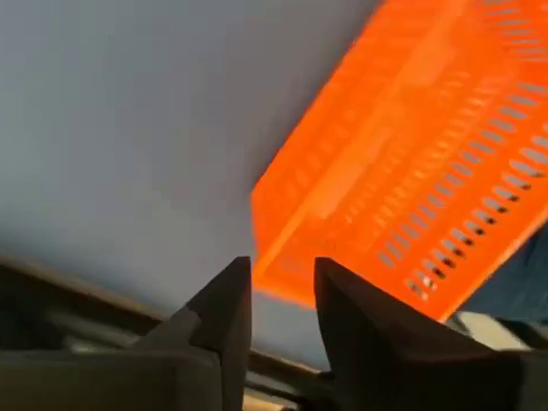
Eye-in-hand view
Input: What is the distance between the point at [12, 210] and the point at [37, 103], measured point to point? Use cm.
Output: Around 4.8 cm.
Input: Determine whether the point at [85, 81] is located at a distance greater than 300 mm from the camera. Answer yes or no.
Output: No.
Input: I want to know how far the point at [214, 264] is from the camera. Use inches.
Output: Around 8.0 in.
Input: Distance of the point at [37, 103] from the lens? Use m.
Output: Around 0.135 m.
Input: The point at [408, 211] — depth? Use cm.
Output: Around 21.0 cm.
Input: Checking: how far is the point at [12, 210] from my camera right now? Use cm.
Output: Around 14.9 cm.
